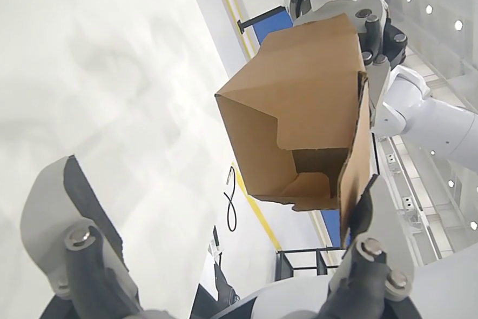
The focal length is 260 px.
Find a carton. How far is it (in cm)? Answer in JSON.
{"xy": [289, 116], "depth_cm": 13.0}
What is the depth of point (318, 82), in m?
0.13
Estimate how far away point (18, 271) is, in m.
0.18
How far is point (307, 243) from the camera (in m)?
3.63
